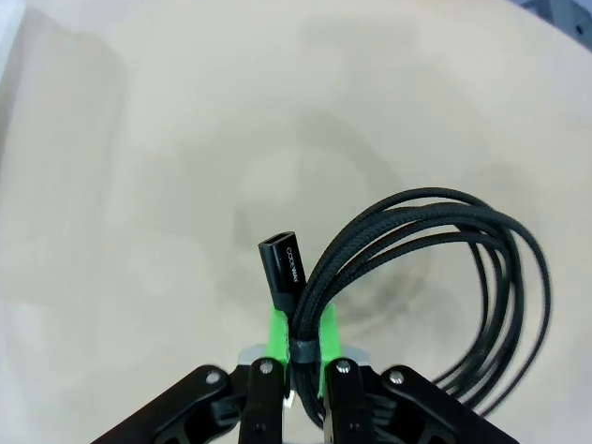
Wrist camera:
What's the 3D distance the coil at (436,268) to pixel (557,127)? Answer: 0.158 m
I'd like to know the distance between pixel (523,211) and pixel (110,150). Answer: 0.301 m
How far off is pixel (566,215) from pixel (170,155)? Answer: 0.306 m
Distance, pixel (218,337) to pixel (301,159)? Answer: 0.132 m
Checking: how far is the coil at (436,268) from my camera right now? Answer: 0.219 m
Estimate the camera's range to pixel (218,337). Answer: 0.222 m
